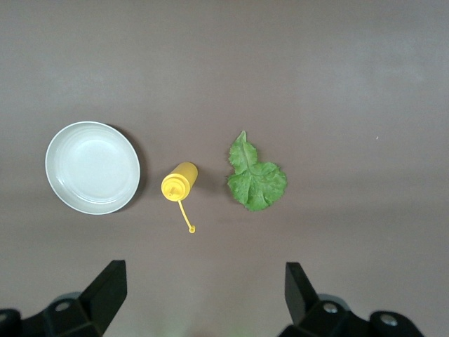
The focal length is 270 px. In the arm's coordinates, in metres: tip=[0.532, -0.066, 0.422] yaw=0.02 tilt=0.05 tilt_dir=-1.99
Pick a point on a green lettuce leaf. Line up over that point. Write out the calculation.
Green lettuce leaf: at (257, 182)
Where the gripper would land: (223, 165)
Gap right in the image ≈ 0.072 m
Gap up in the image ≈ -0.035 m
Image right, in the arm's axes = (cos(yaw), sin(yaw)) = (cos(0.02), sin(0.02)) = (1.000, 0.020)
Image up, in the arm's axes = (-sin(yaw), cos(yaw)) = (-0.020, 1.000)
Move = gap right * image right + gap up * image up = 0.072 * (1.000, 0.020) + (-0.035) * (-0.020, 1.000) = (0.073, -0.034) m
Target = tip + move = (0.532, -0.066) + (0.073, -0.034) = (0.605, -0.100) m
Length of the move = sqrt(0.073^2 + (-0.034)^2) = 0.081 m
Already lined up (within 0.02 m)? 0.081 >= 0.02, so no
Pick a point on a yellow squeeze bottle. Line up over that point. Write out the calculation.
Yellow squeeze bottle: at (177, 185)
Where the gripper would land: (223, 165)
Gap right in the image ≈ -0.071 m
Gap up in the image ≈ -0.009 m
Image right, in the arm's axes = (cos(yaw), sin(yaw)) = (cos(0.02), sin(0.02)) = (1.000, 0.020)
Image up, in the arm's axes = (-sin(yaw), cos(yaw)) = (-0.020, 1.000)
Move = gap right * image right + gap up * image up = -0.071 * (1.000, 0.020) + (-0.009) * (-0.020, 1.000) = (-0.071, -0.010) m
Target = tip + move = (0.532, -0.066) + (-0.071, -0.010) = (0.461, -0.076) m
Length of the move = sqrt((-0.071)^2 + (-0.010)^2) = 0.072 m
Already lined up (within 0.02 m)? 0.072 >= 0.02, so no
